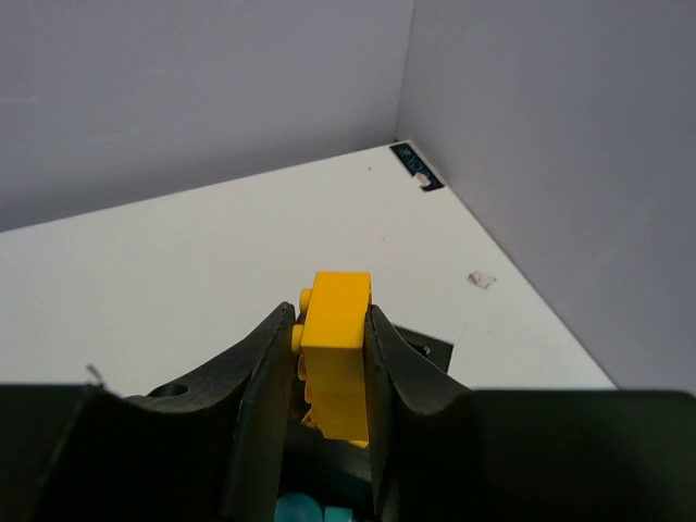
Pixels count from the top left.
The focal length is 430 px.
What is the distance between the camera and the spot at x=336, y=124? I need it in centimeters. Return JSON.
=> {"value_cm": 63.2}
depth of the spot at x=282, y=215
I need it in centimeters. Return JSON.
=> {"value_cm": 53.9}
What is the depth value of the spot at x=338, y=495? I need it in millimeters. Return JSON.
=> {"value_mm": 271}
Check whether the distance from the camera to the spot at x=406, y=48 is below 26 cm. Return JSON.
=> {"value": false}
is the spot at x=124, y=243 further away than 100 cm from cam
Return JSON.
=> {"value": false}
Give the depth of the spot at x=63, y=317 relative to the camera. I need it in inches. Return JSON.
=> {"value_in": 17.0}
